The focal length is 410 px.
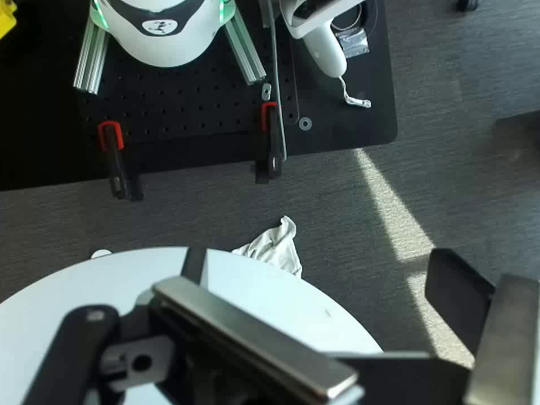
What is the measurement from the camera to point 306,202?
5.012ft

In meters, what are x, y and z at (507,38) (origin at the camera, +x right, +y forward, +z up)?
(0.896, 1.635, 0.622)

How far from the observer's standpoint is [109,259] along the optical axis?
718 mm

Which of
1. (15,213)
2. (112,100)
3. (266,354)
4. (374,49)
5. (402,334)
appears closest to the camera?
(266,354)

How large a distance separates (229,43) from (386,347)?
1.38m

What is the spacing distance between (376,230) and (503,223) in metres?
0.52

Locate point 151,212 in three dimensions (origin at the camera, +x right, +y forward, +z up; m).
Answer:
(-0.424, 1.449, -0.035)

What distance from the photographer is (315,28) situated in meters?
0.54

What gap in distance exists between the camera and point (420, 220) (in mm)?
1611

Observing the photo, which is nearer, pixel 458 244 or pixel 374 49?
pixel 374 49

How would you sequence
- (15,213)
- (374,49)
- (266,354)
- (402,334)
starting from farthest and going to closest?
(402,334)
(15,213)
(374,49)
(266,354)

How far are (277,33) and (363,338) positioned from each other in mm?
560

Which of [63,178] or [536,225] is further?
[536,225]

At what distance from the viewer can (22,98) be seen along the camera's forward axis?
1.819 ft

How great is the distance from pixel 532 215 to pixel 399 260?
1.869ft

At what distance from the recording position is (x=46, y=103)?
557 mm

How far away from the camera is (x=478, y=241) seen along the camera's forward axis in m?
1.66

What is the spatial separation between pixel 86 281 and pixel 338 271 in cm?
103.3

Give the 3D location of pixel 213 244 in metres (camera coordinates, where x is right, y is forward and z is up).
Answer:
(-0.206, 1.480, -0.152)

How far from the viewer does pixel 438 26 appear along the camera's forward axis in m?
1.59

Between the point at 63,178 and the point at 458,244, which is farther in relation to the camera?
the point at 458,244

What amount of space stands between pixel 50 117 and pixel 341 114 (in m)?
0.41

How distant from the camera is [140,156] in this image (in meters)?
0.56
